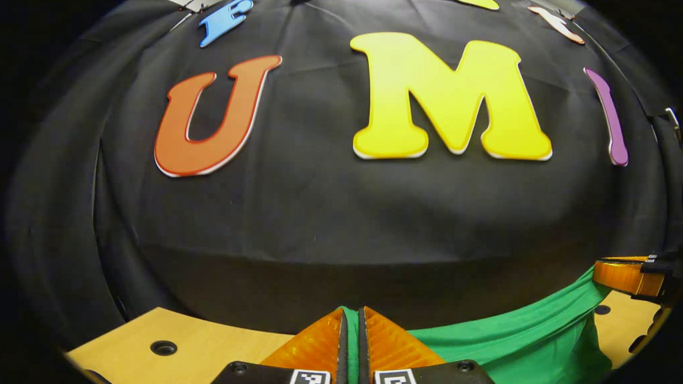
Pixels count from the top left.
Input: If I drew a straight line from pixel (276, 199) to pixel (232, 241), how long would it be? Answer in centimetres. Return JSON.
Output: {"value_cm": 9.8}
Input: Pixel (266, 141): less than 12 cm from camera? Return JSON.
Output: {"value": false}
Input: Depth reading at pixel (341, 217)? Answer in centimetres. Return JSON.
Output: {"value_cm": 26.1}
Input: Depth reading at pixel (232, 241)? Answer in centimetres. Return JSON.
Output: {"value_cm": 26.9}
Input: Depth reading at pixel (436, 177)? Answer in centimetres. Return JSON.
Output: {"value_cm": 24.9}
